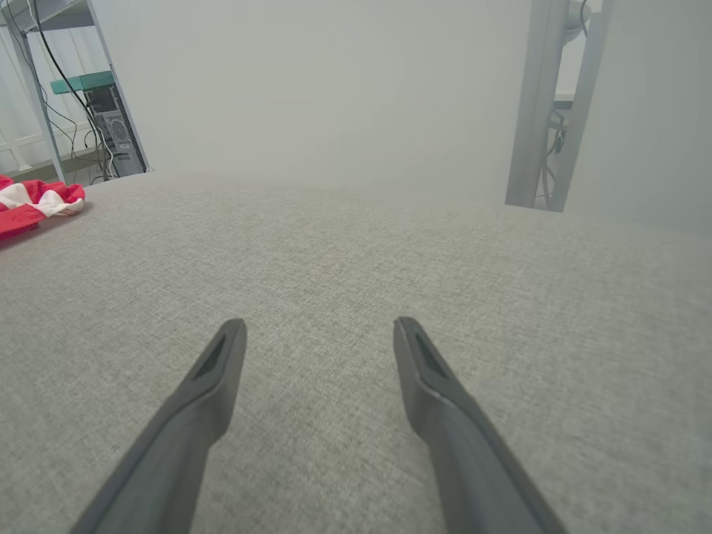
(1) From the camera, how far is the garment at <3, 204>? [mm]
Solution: The z-distance from the camera to the garment at <3, 204> is 261 mm.
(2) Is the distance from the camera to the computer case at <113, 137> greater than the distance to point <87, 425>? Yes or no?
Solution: Yes.
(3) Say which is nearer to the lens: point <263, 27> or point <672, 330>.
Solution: Of point <263, 27> and point <672, 330>, the lower depth value goes to point <672, 330>.
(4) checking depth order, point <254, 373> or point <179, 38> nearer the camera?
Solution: Checking point <254, 373> against point <179, 38>, the one with less depth is point <254, 373>.
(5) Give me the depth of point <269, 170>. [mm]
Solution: The distance between the lens and point <269, 170> is 758 mm.
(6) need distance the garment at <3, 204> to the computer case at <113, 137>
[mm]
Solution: Going straight from the garment at <3, 204> to the computer case at <113, 137> covers 1615 mm.
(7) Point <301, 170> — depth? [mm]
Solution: Relative to the camera, point <301, 170> sits at a depth of 718 mm.
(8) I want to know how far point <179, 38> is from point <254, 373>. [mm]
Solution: Point <179, 38> and point <254, 373> are 858 mm apart.
